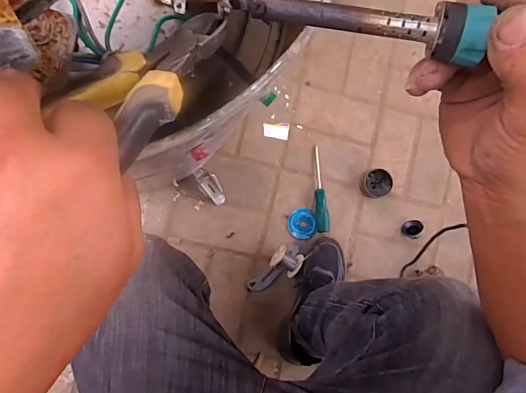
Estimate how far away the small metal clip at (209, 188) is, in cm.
80.1
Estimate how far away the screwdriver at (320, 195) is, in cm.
84.6
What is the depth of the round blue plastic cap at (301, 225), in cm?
84.7
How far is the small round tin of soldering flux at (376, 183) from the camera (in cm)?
86.2
